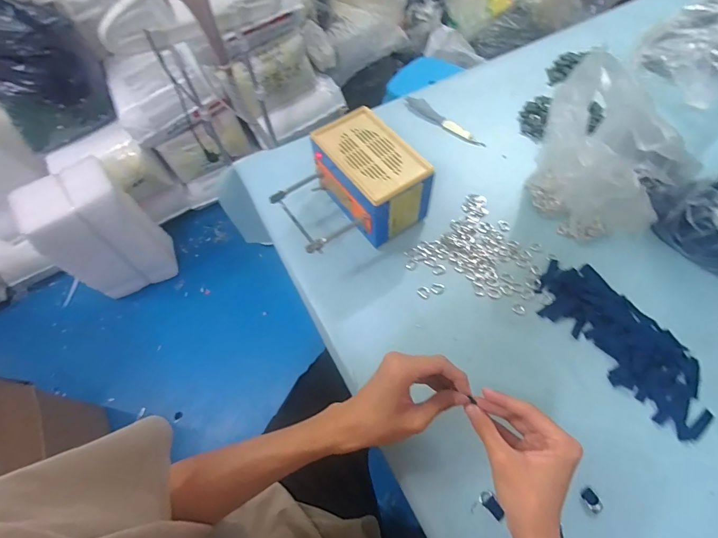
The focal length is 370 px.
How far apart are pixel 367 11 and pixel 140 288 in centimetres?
151.5

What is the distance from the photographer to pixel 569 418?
18.17 inches

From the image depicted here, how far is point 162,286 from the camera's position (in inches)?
58.74

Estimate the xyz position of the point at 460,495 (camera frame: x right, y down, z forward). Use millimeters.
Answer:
(118, 264, 433)

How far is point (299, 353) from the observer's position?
1.28m

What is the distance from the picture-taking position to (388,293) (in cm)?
57.1

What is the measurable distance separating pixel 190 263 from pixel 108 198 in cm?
48.2

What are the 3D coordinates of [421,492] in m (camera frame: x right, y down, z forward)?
(0.075, 0.266, 0.444)

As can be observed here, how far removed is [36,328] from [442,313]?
1.67m

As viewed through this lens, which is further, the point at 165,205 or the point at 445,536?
the point at 165,205

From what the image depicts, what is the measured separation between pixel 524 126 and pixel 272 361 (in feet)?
3.39

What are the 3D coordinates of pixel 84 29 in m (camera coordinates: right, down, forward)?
(-0.922, -0.805, 1.219)

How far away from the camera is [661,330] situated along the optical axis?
19.87 inches

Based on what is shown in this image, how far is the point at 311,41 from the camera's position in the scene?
1.42 m

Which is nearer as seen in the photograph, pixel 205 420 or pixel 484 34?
pixel 205 420

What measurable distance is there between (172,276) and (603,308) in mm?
1503

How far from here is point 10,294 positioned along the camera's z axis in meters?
1.50

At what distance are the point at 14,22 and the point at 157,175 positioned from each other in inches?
22.33

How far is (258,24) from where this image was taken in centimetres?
118.2

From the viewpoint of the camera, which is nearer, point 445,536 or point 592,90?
point 445,536

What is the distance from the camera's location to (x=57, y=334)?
55.49 inches

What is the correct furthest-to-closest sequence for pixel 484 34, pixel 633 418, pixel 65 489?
pixel 484 34 > pixel 633 418 > pixel 65 489

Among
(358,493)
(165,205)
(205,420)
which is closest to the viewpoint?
(358,493)
